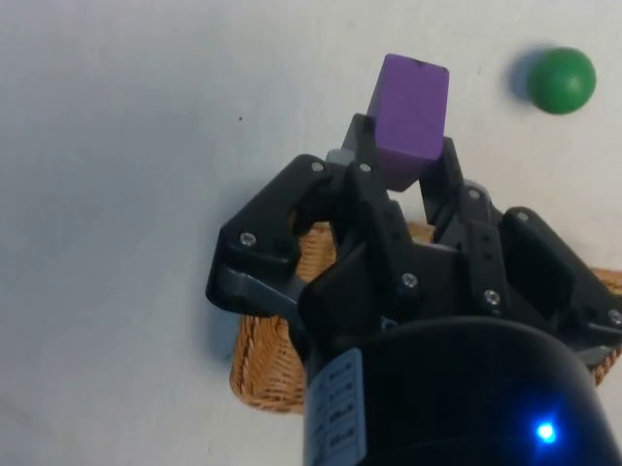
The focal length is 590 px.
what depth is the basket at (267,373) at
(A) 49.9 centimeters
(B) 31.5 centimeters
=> (A)
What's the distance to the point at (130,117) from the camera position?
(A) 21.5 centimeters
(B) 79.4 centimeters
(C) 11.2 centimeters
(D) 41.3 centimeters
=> (D)
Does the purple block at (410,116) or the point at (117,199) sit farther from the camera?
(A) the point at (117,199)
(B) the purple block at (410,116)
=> (A)
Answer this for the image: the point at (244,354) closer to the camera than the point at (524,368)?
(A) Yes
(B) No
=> (B)
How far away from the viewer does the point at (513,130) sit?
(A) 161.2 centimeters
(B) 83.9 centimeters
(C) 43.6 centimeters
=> (C)
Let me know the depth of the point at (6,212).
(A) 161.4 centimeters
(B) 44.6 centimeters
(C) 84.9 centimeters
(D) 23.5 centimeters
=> (B)
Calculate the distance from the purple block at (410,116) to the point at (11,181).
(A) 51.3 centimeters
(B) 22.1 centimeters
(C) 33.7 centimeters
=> (C)
